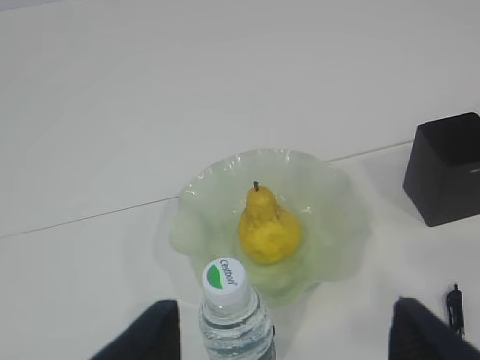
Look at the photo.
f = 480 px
<question>Tell me which way, left or right, the TCP should go for the yellow pear.</question>
<answer>left</answer>
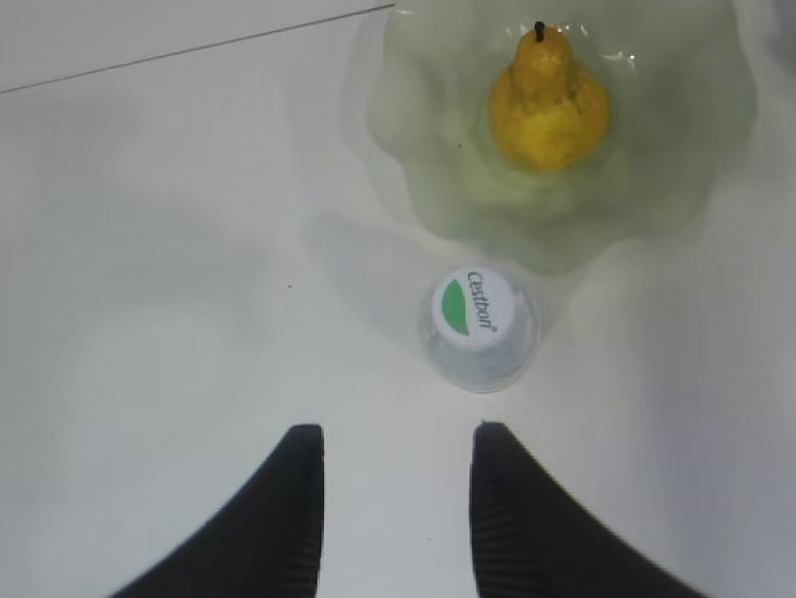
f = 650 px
<question>Tell me which way, left or right, the TCP should go for the bottle.</question>
<answer>right</answer>
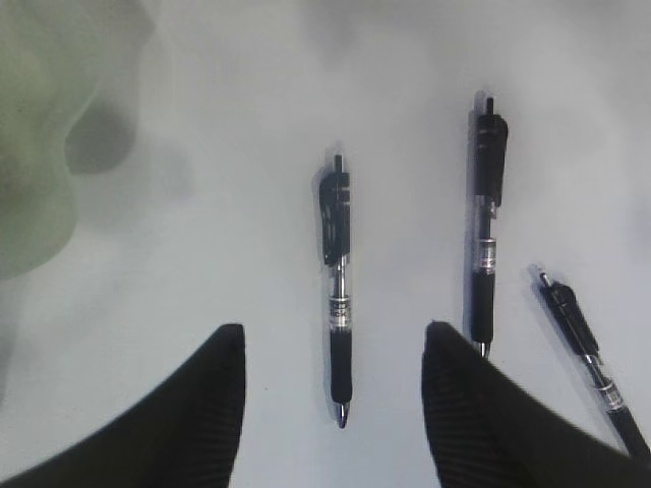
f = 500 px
<question>Tell me which way, left or right, the TCP should go for the black pen at column 491, row 129.</question>
<answer>right</answer>
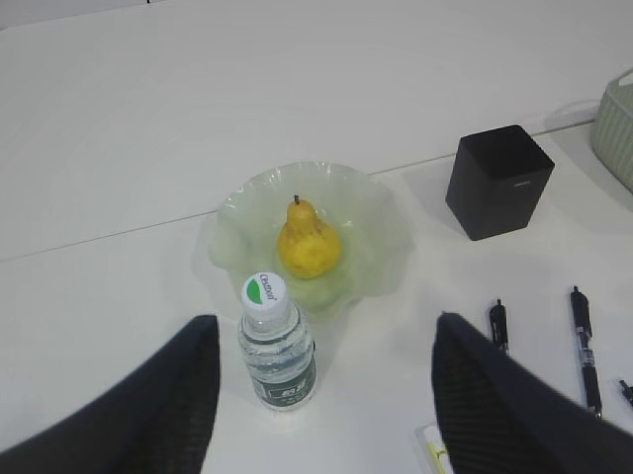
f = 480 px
<question>Tell me which way, left or right, the TCP should go for the bottle.</question>
<answer>left</answer>
